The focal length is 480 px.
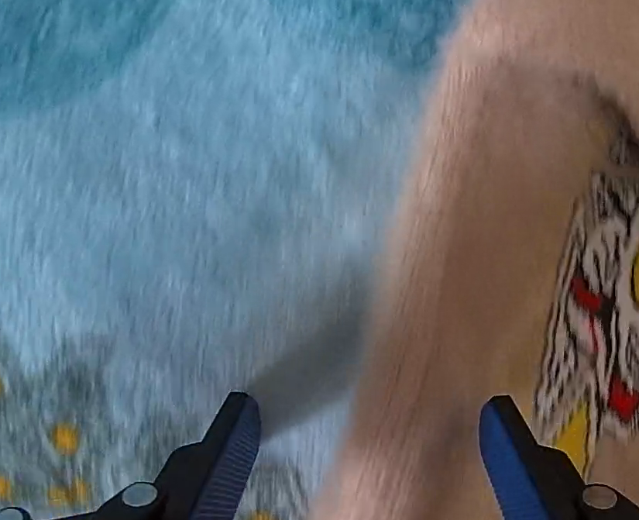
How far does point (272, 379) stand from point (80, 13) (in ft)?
0.391

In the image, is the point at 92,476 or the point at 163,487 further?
the point at 92,476

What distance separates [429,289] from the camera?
0.385ft

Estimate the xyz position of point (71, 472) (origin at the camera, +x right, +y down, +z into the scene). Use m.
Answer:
(-0.068, 0.056, 0.107)

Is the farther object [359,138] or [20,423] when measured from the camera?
[359,138]

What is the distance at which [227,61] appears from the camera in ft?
0.420

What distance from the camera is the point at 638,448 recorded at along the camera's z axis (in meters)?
0.143

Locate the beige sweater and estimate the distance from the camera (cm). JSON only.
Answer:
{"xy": [522, 136], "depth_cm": 12.6}

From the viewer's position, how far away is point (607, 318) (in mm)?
139

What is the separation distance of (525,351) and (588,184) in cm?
5.9

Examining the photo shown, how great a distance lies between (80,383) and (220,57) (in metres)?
0.097

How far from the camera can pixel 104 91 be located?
115 millimetres

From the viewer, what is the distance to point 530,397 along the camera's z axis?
0.421 ft

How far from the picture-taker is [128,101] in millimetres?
117

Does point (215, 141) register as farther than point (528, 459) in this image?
Yes

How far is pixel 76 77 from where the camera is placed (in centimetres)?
11.2

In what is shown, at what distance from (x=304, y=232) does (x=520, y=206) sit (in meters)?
0.062

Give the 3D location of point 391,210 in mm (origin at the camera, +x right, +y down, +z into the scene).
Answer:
(22, -15, 145)
